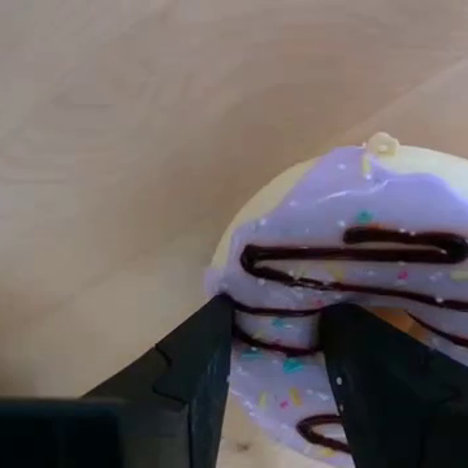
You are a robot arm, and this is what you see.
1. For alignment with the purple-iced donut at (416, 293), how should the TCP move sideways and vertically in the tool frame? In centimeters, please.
3.1 cm right and 1.4 cm up.
